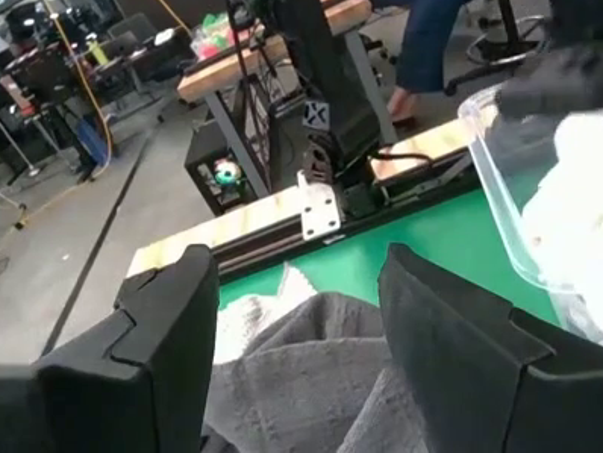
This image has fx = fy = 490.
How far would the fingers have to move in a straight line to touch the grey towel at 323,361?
approximately 0.231 m
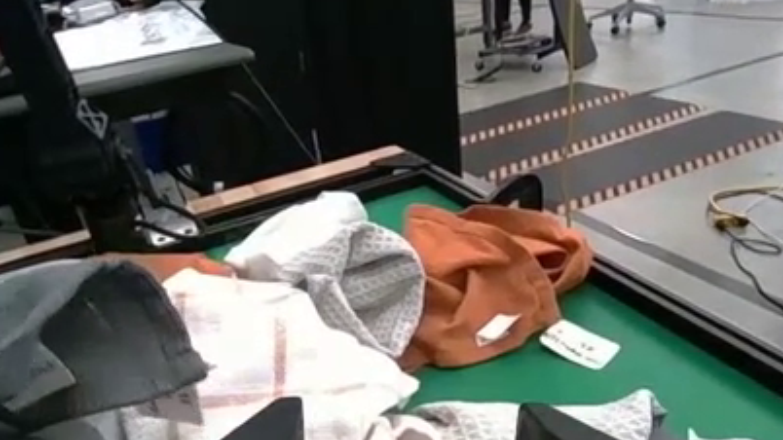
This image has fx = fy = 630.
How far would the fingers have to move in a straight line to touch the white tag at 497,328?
approximately 0.375 m
